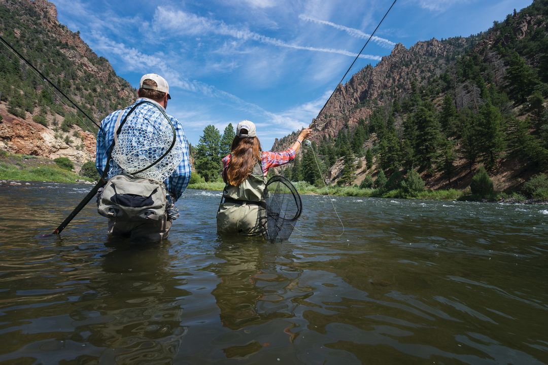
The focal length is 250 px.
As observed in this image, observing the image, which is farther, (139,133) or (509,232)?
(509,232)

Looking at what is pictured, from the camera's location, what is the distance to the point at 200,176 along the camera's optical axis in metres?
58.4

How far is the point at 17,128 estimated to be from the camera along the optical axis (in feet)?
160

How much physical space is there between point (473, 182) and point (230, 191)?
42429 millimetres

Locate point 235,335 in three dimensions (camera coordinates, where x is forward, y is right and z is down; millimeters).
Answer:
(1666, -256, 1009)

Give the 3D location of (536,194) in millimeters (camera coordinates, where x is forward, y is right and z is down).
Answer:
(27797, 28828, 1312)

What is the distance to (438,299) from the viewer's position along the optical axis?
2.40 metres

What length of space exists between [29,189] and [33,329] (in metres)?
21.2

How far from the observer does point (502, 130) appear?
132 feet

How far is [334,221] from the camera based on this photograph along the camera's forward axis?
823 centimetres

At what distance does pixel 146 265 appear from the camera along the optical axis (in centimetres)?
302

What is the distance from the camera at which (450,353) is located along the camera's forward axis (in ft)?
5.17

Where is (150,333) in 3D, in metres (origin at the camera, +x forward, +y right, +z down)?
(1.62, -0.79, 0.97)

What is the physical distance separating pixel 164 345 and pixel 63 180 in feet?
168

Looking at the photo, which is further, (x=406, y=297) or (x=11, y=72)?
(x=11, y=72)

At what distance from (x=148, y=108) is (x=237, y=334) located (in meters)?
3.06

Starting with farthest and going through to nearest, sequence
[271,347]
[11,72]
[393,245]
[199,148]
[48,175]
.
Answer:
1. [11,72]
2. [199,148]
3. [48,175]
4. [393,245]
5. [271,347]

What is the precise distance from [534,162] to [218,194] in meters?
42.7

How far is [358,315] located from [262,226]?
113 inches

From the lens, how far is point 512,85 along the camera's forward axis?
61.2 metres

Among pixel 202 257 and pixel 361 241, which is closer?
pixel 202 257

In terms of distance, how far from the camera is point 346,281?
282 centimetres

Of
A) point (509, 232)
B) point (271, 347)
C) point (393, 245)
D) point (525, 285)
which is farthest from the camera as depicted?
point (509, 232)
